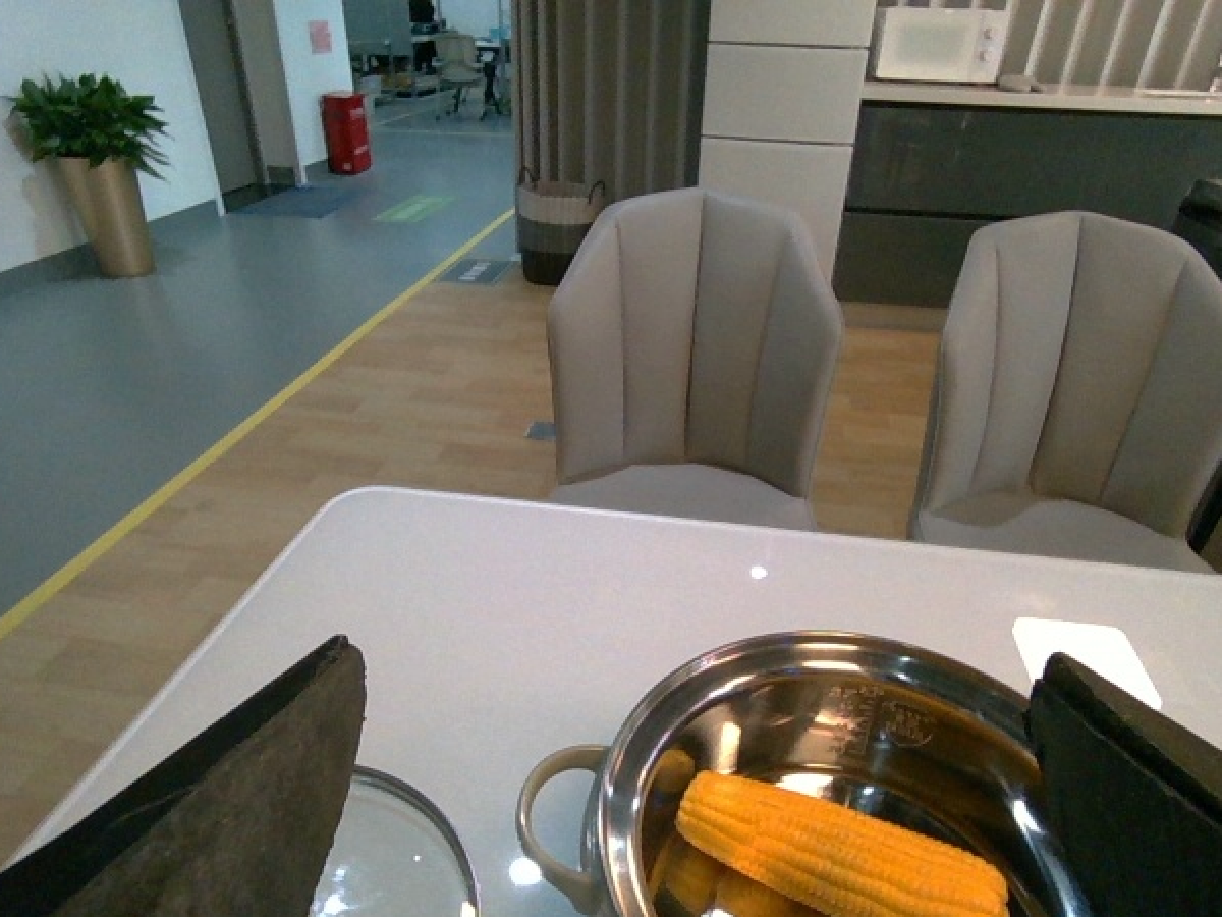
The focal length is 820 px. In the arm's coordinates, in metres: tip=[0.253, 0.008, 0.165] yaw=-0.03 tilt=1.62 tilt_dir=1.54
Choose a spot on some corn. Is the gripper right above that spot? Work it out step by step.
Corn: pixel (844, 867)
Going straight down, the gripper lands: below the image
Gap right in the image ≈ 0.107 m
Gap up in the image ≈ 0.185 m
Image right, in the arm's axes = (cos(yaw), sin(yaw)) = (cos(-0.03), sin(-0.03)) = (1.000, -0.030)
Image up, in the arm's axes = (-sin(yaw), cos(yaw)) = (0.030, 1.000)
Move = gap right · image right + gap up · image up = 0.107 · (1.000, -0.030) + 0.185 · (0.030, 1.000) = (0.113, 0.182) m
Goal = tip + move = (0.253, 0.008) + (0.113, 0.182) = (0.366, 0.190) m
Distance to move = √(0.113² + 0.182²) = 0.214 m
Lined up (within 0.02 m)? 0.214 ≥ 0.02, so no
